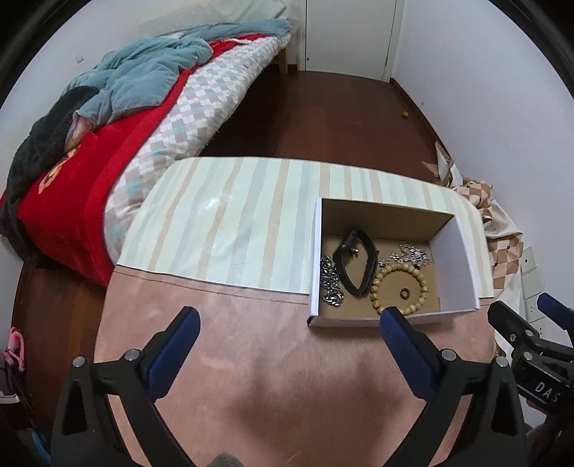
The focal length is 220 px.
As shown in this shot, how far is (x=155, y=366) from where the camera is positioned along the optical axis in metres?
0.06

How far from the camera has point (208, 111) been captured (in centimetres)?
44.5

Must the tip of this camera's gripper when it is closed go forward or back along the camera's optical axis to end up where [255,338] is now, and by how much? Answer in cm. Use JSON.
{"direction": "forward", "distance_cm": 8.7}

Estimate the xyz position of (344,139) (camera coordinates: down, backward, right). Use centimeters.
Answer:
(-55.8, -106.5, 30.2)

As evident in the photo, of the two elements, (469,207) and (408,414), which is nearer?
(408,414)

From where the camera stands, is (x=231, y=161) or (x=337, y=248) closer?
(x=337, y=248)

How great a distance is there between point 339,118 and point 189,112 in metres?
1.04

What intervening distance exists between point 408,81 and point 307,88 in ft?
2.90

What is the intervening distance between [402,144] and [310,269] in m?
1.21

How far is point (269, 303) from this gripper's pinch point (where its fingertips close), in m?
0.11

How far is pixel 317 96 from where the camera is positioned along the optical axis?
4.351 feet

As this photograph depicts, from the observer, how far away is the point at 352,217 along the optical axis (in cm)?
23.7

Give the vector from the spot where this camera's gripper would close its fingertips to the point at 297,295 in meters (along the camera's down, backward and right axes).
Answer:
(0.023, -0.110, 0.010)

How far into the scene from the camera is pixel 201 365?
0.658 ft

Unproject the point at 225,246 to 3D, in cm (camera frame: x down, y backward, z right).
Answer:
(0.4, -26.9, -8.0)

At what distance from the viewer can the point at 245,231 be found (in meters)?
0.28

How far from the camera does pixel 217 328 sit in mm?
222

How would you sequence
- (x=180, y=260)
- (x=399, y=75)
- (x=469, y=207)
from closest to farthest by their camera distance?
(x=180, y=260), (x=469, y=207), (x=399, y=75)

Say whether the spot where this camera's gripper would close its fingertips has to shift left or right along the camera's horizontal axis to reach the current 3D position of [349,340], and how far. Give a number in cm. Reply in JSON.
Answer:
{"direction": "right", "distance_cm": 6.6}

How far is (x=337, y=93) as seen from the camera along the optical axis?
1.37 meters

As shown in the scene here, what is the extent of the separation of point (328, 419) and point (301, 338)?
0.324 feet

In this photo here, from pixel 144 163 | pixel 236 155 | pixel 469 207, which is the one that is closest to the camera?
pixel 469 207

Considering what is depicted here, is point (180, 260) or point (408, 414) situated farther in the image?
point (180, 260)

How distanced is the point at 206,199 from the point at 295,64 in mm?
2107

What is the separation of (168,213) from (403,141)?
1.31 m

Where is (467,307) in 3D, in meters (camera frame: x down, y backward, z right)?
(0.069, -0.171, 0.193)

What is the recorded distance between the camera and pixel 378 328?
0.719 feet
